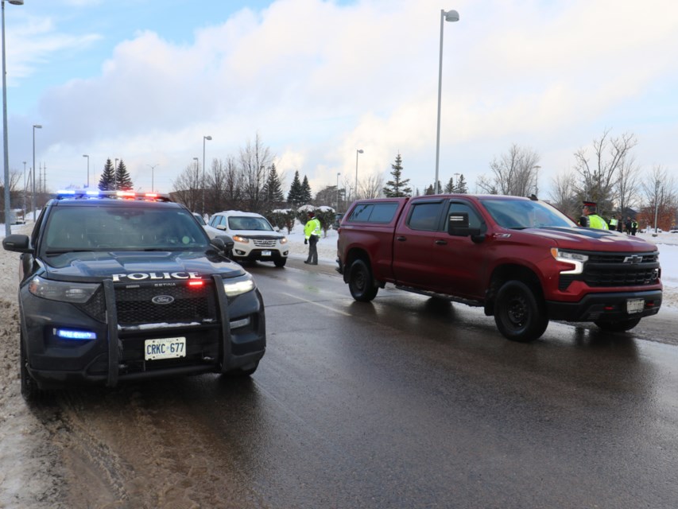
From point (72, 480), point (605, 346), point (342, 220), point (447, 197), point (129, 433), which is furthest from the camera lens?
point (342, 220)

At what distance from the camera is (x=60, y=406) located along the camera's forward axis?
15.2 feet

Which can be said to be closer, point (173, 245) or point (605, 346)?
point (173, 245)

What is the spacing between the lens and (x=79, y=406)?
15.2 feet

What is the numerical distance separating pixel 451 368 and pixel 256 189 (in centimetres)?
2988

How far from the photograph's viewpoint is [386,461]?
3.73 m

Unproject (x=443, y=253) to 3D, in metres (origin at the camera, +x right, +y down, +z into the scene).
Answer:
(1.58, -0.02, 8.43)

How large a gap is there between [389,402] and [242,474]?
5.73 ft

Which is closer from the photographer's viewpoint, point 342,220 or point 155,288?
point 155,288

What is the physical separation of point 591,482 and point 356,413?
1841 mm

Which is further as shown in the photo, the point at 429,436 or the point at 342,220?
the point at 342,220

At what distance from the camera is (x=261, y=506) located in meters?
3.15

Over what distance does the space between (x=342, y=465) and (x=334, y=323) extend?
15.6ft

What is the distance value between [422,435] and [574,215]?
40.9 m

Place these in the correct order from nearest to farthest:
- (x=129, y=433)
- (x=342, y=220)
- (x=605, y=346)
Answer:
(x=129, y=433) → (x=605, y=346) → (x=342, y=220)

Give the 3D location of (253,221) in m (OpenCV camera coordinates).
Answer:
(-2.91, -1.12, 18.95)

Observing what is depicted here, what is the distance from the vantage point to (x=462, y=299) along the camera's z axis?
8.24 meters

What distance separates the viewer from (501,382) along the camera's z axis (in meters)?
5.53

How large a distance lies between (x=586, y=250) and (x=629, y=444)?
3.08 meters

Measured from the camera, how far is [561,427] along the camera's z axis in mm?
4390

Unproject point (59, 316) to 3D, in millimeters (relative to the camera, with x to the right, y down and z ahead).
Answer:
(-2045, 456, 4096)

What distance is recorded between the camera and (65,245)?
17.2 feet

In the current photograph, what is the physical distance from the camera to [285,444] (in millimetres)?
3979
